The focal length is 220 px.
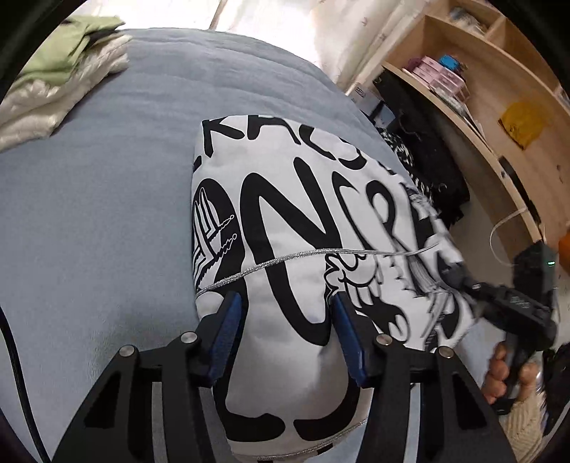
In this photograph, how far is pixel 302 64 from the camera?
66.6 cm

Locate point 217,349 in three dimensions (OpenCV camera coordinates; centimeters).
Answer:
(-2.5, 4.1, 7.3)

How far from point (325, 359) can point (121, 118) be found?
350 millimetres

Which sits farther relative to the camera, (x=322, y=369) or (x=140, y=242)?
(x=140, y=242)

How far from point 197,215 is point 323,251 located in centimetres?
9.8

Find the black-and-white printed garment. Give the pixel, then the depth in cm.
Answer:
(285, 228), 15.0 cm

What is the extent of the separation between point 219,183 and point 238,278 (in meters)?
0.08

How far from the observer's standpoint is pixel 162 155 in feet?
0.68

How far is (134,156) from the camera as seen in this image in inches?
7.42

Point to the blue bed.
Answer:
(93, 221)

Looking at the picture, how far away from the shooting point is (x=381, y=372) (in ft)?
0.20

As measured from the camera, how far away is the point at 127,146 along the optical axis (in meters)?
0.19

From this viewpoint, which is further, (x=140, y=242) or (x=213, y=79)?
(x=213, y=79)

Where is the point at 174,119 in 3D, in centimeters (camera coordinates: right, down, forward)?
(-15.0, -16.5, 23.8)

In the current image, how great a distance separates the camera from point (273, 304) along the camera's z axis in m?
0.12

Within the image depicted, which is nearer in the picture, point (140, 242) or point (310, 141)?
point (140, 242)

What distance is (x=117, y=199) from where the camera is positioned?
16.1 centimetres

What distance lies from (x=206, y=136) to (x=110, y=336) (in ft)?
0.66

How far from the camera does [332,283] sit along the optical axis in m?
0.14
